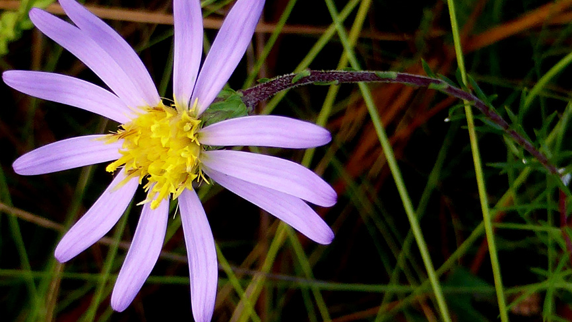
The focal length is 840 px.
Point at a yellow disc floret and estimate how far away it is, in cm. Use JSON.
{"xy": [160, 151], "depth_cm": 9.1}
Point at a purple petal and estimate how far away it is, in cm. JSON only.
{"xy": [186, 32], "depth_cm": 8.9}
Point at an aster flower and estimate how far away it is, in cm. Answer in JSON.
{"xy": [169, 138], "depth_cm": 9.0}
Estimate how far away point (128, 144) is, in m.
0.09
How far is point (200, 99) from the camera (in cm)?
9.1
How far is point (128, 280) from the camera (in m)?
0.10
